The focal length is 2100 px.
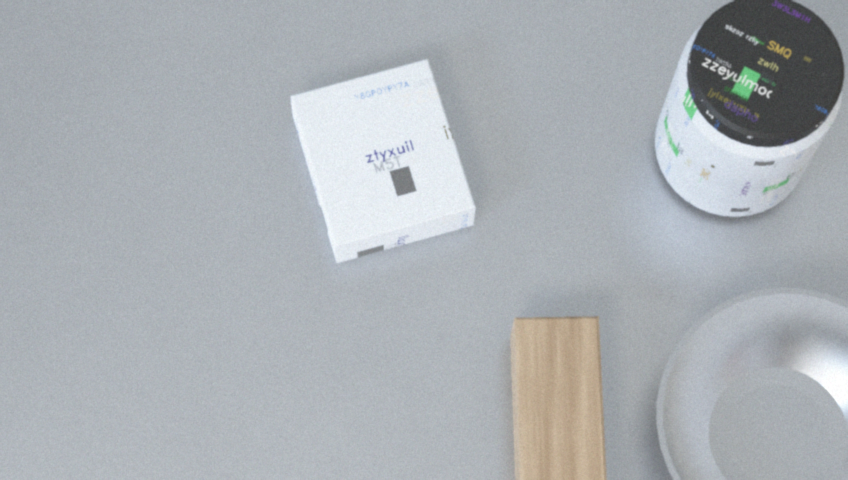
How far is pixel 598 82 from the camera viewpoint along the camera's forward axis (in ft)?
3.499

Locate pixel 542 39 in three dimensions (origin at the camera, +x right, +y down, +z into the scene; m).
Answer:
(0.061, -0.102, 1.073)

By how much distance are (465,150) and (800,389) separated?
0.203 metres

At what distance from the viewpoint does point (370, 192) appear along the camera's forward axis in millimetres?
1015

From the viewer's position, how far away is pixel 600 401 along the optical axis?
38.55 inches

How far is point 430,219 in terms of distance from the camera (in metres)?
1.012

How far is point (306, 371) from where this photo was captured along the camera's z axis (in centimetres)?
101.9

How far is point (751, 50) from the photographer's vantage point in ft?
3.127

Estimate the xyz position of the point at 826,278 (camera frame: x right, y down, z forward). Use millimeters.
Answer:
(199, 19, 1038)

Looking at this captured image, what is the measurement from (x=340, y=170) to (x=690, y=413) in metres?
0.205

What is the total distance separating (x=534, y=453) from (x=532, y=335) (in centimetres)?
5.6

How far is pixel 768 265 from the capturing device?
1039mm

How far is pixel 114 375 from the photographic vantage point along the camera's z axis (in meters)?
1.016

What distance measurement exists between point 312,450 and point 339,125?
0.519ft

